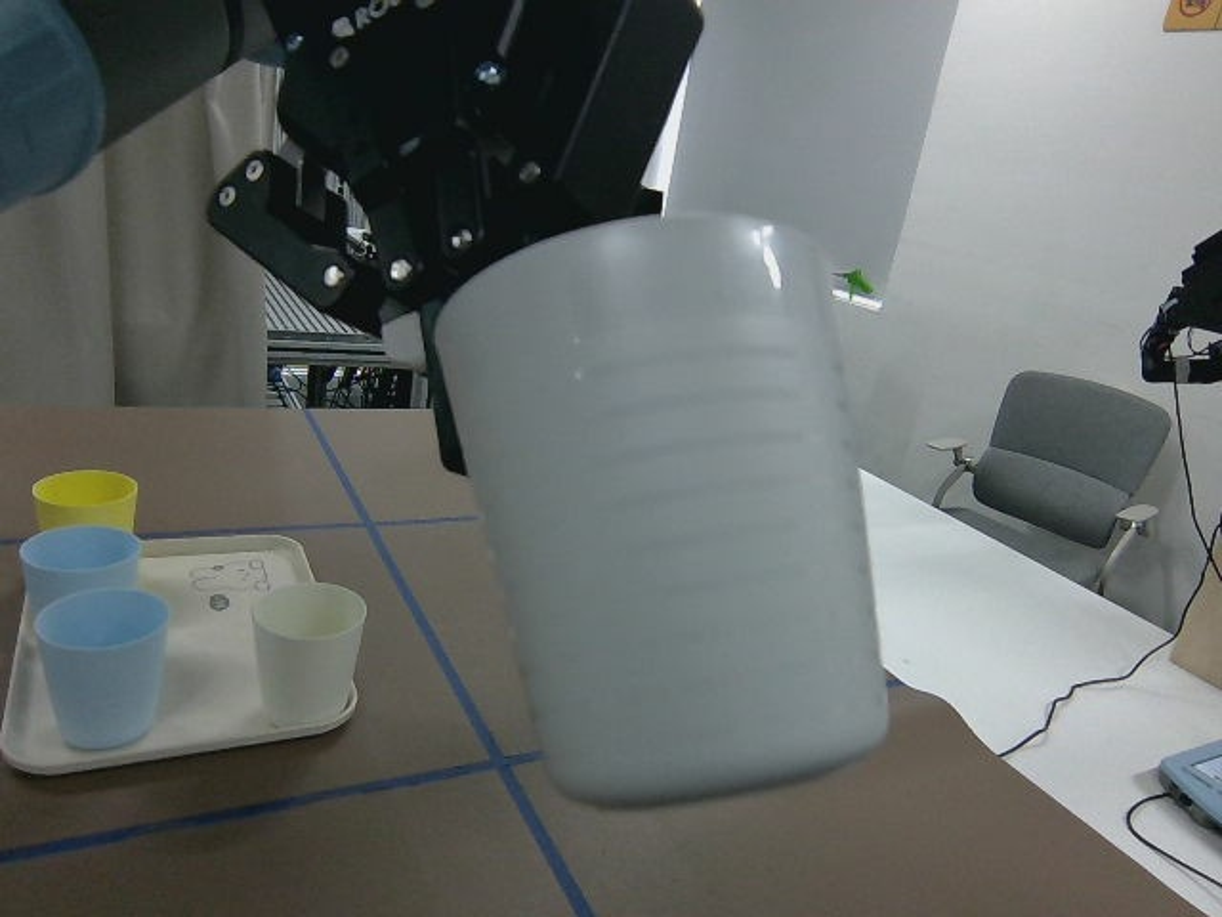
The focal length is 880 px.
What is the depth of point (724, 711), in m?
0.16
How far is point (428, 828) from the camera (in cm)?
55.7
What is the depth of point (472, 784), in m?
0.60
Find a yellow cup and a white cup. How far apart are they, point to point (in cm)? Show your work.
Yellow cup: at (69, 497), depth ≈ 74.3 cm
White cup: at (642, 367), depth ≈ 16.7 cm
Offset in the image plane ≈ 46.7 cm
Depth offset = 74.3 - 16.7 = 57.6 cm
Distance = √(offset in the image plane² + depth offset²) = √(46.7² + 57.6²) = 74.2 cm
